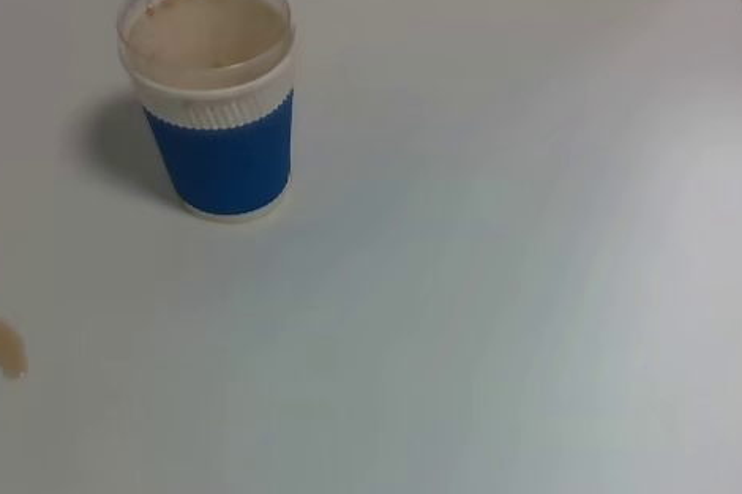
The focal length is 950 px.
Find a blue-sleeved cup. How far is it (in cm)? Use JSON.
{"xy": [206, 41], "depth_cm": 43.7}
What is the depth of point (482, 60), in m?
0.546
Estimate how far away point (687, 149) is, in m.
0.503
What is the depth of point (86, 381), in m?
0.401
